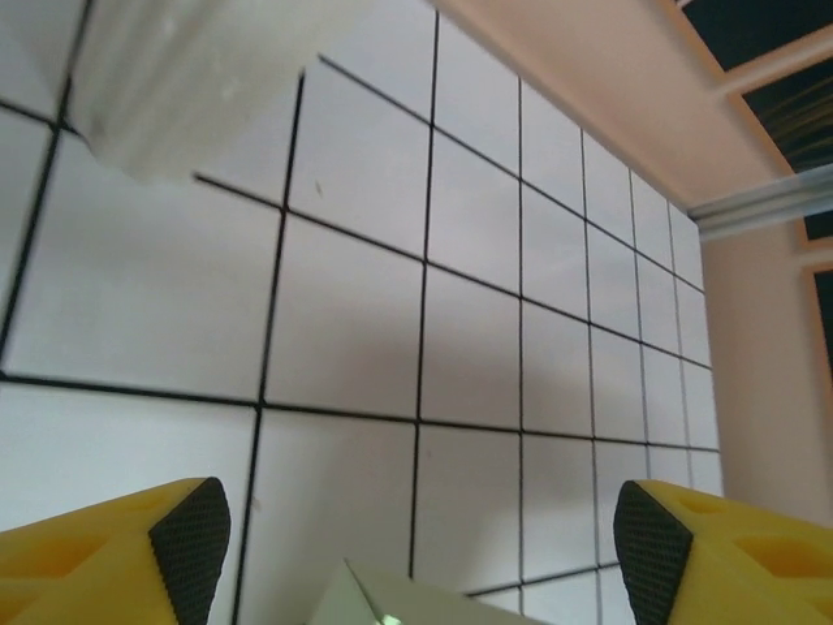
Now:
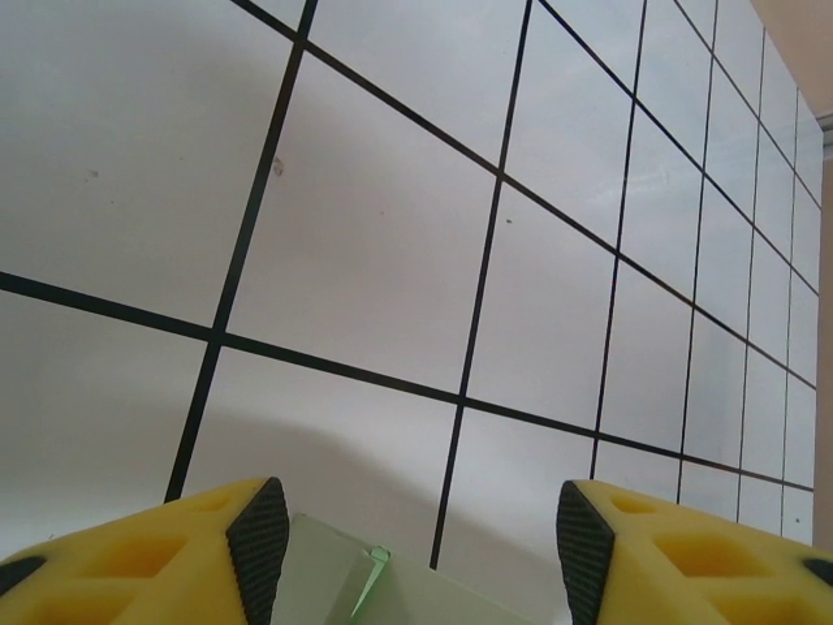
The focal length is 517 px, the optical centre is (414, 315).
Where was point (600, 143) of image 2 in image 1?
[496, 351]
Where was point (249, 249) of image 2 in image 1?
[245, 572]
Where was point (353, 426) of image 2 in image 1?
out of view
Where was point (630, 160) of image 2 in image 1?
[523, 350]
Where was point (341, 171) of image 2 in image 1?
[300, 483]
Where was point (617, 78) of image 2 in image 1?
[504, 290]
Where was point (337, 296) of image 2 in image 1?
[309, 575]
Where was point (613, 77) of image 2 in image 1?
[501, 290]
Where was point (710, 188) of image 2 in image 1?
[596, 333]
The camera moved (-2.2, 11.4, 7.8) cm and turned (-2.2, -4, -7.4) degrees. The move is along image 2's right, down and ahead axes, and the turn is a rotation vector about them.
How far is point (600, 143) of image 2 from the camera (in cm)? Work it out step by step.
Match in image 1: (496, 351)
Lens distortion: small
With the camera's turn undone = (496, 351) rotated by (2.2, 4, 7.4) degrees = (529, 344)
Parallax in y = 344 − 143 = 201 px
Pixels from centre = 344 − 315 = 29 px
Depth = (focal length × move down − pixels from centre × move ahead) ÷ parallax = (517 × 11.4 − 29 × 7.8) ÷ 201 = (5893.8 − 226.2) ÷ 201 = 5667.6 ÷ 201 = 28.2 cm
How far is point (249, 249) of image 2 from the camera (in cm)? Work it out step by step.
Match in image 1: (245, 572)
Lens distortion: small
With the camera's turn undone = (245, 572) rotated by (2.2, 4, 7.4) degrees = (258, 522)
Parallax in y = 522 − 249 = 273 px
Pixels from centre = 522 − 315 = 207 px
Depth = (focal length × move down − pixels from centre × move ahead) ÷ parallax = (517 × 11.4 − 207 × 7.8) ÷ 273 = (5893.8 − 1614.6) ÷ 273 = 4279.2 ÷ 273 = 15.7 cm
